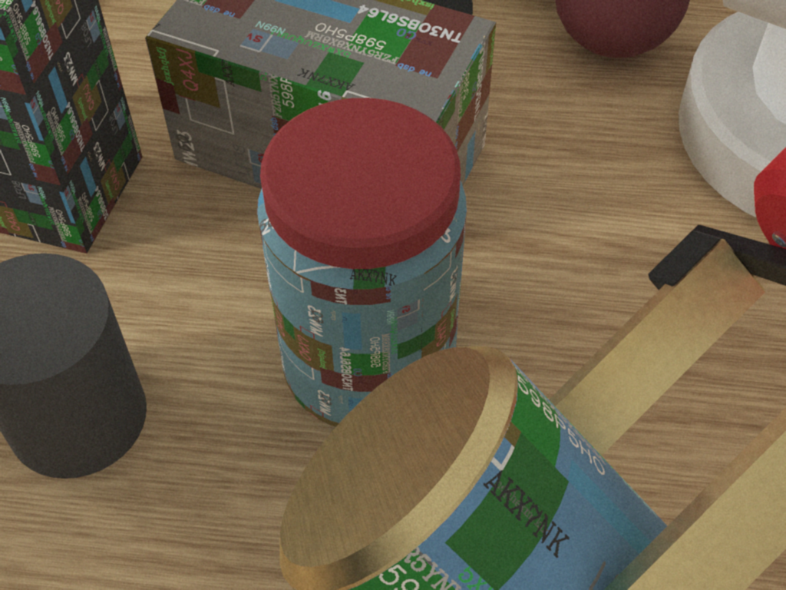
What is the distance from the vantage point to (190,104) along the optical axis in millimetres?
478

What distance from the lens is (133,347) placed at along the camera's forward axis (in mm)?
456

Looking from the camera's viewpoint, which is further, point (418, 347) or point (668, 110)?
point (668, 110)

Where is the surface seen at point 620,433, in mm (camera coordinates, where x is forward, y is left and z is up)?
(314, -66, -40)

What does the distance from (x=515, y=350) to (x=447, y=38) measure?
0.133 meters

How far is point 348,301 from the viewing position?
354 mm

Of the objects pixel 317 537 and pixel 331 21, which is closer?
pixel 317 537

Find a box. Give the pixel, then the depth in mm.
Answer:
(311, 62), 446 mm

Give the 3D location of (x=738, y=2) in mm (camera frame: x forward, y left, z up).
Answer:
(445, -142, 120)

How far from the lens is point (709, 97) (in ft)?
1.612

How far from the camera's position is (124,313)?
1.531 feet

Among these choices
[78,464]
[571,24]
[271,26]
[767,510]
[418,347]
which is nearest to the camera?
[767,510]

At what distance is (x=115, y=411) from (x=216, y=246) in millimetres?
108

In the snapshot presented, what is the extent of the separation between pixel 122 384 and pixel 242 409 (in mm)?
55

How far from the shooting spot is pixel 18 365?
368mm

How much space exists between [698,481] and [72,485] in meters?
0.242

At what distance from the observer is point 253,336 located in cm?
45.9

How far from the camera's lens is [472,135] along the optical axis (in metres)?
0.490
